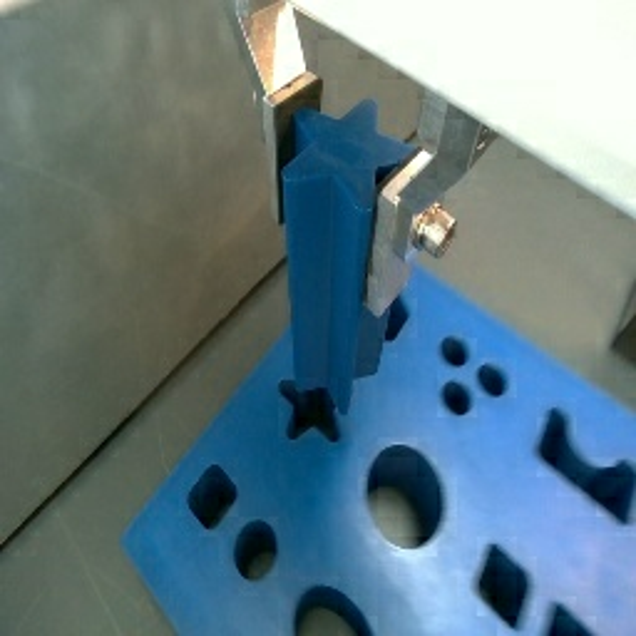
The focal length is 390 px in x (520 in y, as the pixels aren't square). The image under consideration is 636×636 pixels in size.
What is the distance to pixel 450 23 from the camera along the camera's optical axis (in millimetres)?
72

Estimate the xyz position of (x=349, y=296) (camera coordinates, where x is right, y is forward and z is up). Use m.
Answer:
(0.013, 0.136, 0.006)

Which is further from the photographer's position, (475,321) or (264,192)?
(264,192)

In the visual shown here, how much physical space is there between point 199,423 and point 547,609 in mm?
229

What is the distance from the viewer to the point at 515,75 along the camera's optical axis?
0.066 metres

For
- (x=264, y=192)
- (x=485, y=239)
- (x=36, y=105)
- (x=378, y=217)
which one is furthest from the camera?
(x=485, y=239)

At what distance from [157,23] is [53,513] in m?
0.278

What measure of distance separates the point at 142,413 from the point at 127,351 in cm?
3.8

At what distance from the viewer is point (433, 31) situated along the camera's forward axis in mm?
75

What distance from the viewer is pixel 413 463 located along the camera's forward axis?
0.766 feet

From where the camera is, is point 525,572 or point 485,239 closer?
point 525,572

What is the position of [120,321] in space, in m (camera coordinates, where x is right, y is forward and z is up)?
(-0.141, 0.286, -0.001)

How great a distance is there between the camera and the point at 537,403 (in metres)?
0.240

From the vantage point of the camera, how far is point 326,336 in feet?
0.541

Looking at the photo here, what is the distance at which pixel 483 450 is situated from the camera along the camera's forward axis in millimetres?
226

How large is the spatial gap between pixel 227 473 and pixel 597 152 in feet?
0.667

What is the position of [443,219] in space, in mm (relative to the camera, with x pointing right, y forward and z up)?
(39, 113, 22)

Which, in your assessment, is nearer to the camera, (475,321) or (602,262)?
(475,321)

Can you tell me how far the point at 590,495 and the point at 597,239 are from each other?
0.773ft

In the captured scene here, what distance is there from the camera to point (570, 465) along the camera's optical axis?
23.4cm

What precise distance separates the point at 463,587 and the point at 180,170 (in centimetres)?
28.7

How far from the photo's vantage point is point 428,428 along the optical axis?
0.763ft

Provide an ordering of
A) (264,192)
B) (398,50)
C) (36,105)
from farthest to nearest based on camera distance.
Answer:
(264,192), (36,105), (398,50)
